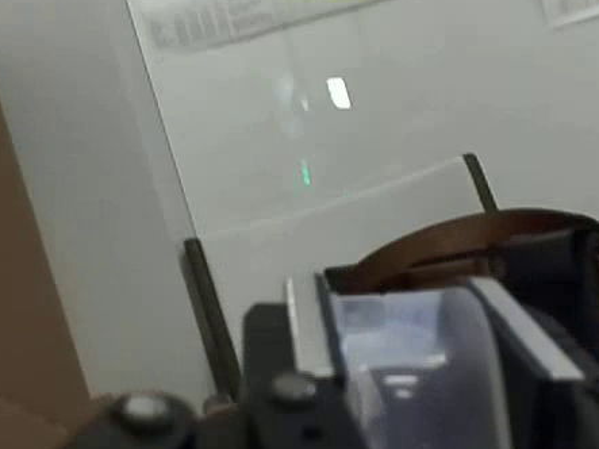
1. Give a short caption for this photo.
A tilted, blurry view past dark gripper parts toward a pale, glossy surface.
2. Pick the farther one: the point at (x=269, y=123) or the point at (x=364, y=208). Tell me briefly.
The point at (x=269, y=123).
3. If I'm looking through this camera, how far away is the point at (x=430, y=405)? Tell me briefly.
Depth: 0.16 meters.
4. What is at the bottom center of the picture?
It's a clear, curved plastic-looking piece between dark parts, probably part of the gripper.
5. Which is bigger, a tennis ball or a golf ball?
A tennis ball is bigger than a golf ball.
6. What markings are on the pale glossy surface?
Bright white and green reflections
